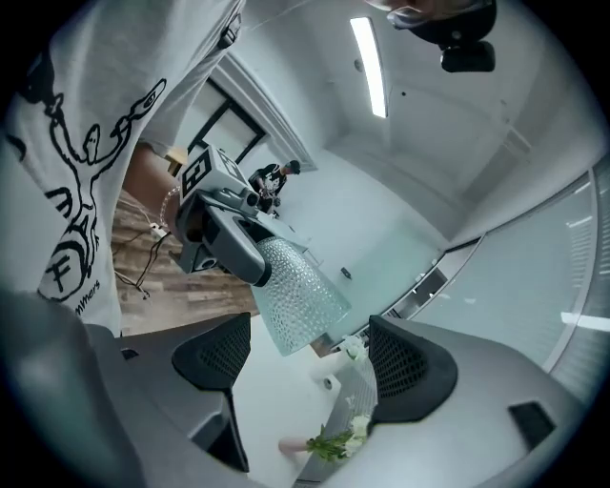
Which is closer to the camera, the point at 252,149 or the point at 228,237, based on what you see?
the point at 228,237

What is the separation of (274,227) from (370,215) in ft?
5.047

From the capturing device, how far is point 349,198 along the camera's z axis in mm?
2420

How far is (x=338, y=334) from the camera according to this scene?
2.084m

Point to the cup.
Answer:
[297,294]

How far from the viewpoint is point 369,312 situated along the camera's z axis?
1.955m

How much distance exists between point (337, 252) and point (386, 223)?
2.978ft

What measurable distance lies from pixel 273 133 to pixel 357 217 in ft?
7.106

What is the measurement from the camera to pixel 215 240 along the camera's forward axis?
10.2 cm

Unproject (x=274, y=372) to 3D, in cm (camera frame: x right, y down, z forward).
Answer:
(-13.4, 54.6, 49.1)

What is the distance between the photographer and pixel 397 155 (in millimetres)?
2152

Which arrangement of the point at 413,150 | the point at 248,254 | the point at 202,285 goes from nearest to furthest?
the point at 248,254, the point at 202,285, the point at 413,150

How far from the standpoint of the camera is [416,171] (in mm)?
1969

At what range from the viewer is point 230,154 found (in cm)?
231.6

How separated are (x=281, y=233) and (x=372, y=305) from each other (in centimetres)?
173.9

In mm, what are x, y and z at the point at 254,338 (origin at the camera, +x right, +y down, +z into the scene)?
(-231, 423, 562)

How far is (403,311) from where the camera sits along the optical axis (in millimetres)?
3381

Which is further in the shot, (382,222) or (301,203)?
(301,203)
